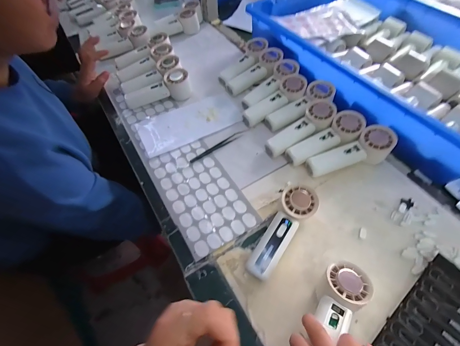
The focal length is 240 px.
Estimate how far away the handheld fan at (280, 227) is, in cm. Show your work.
Edge pixels: (309, 187), (248, 272)
Actual size across the line of sight ≈ 16.1 cm
Size in pixels = √((309 - 248)² + (272 - 187)²) = 105 px
Depth = focal length · actual size / size in pixels = 240 · 16.1 / 105 = 36.8 cm
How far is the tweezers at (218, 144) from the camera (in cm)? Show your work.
Edge pixels: (189, 163), (246, 130)
Actual size across the line of sight ≈ 13.3 cm
Size in pixels = √((246 - 189)² + (163 - 130)²) = 66 px
Depth = focal length · actual size / size in pixels = 240 · 13.3 / 66 = 48.4 cm
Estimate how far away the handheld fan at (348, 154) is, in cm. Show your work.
Edge pixels: (312, 176), (395, 132)
Actual size across the line of sight ≈ 16.9 cm
Size in pixels = √((395 - 312)² + (176 - 132)²) = 94 px
Depth = focal length · actual size / size in pixels = 240 · 16.9 / 94 = 43.1 cm
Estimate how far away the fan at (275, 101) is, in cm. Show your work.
Edge pixels: (242, 118), (306, 79)
Actual size across the line of sight ≈ 16.2 cm
Size in pixels = √((306 - 242)² + (118 - 79)²) = 75 px
Depth = focal length · actual size / size in pixels = 240 · 16.2 / 75 = 51.8 cm
